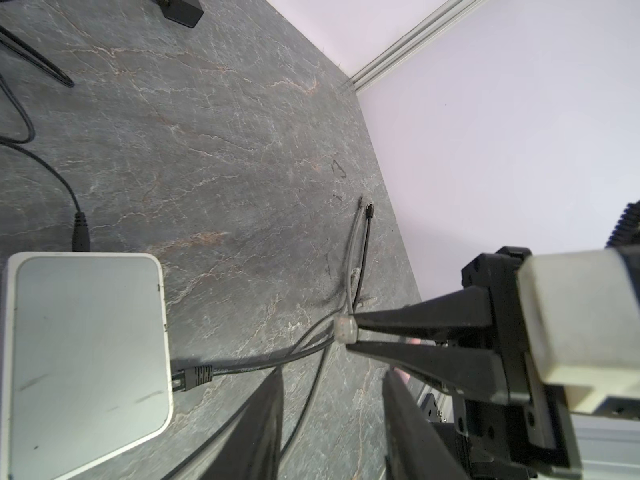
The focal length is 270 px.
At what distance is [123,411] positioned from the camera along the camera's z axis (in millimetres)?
154

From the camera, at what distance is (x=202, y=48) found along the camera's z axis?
12.39 inches

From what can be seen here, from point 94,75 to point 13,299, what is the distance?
16.9cm

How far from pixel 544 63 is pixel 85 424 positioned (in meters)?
0.855

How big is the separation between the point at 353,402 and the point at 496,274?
266mm

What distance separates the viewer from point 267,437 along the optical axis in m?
0.073

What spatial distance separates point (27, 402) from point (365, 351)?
16.3 centimetres

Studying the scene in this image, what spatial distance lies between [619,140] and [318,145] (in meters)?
0.586

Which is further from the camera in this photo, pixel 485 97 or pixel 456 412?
pixel 485 97

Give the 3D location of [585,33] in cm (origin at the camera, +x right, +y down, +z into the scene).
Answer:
(53.5, -39.0, 52.5)

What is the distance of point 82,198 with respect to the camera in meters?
0.185

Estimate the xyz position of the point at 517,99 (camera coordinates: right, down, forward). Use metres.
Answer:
(0.441, -0.293, 0.588)

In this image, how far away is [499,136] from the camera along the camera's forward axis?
0.608 m

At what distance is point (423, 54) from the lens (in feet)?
2.260

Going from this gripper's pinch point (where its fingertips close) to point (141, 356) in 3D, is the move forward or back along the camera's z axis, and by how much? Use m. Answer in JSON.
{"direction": "forward", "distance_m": 0.071}

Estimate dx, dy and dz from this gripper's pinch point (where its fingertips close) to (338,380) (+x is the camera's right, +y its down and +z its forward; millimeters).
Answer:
(21, 109, 234)

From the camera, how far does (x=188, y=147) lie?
0.261 meters

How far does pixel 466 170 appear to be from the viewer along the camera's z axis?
0.644 m

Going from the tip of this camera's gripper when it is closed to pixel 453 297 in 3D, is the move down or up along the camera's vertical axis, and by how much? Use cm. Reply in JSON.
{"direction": "up", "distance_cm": 2.0}

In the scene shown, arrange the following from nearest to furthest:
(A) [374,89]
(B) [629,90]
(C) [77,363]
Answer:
(C) [77,363], (B) [629,90], (A) [374,89]

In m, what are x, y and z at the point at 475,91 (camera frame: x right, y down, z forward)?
(0.371, -0.329, 0.629)

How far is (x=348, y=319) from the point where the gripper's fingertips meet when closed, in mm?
58

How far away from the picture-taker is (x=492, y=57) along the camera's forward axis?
0.610 m

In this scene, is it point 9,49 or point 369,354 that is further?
point 9,49

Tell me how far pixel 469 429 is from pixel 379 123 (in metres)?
0.723

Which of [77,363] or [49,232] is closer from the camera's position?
[77,363]

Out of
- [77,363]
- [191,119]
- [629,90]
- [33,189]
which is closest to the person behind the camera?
[77,363]
